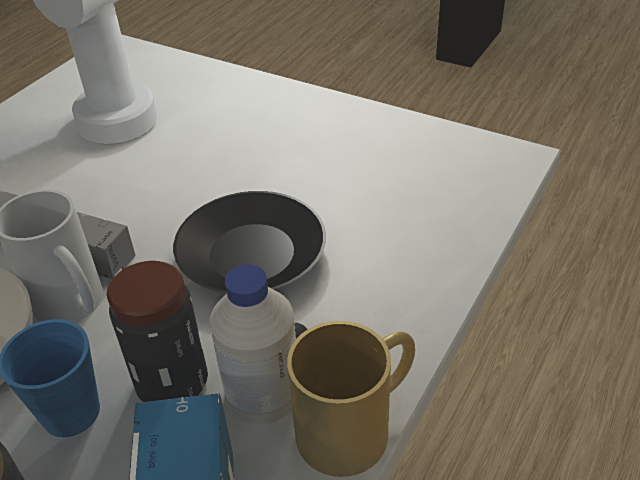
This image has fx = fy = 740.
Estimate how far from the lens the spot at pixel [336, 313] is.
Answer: 26.9 in.
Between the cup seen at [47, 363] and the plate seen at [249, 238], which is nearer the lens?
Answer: The cup.
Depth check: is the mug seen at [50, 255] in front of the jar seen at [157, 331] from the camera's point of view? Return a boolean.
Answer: False
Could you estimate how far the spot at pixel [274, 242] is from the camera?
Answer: 29.6 in.
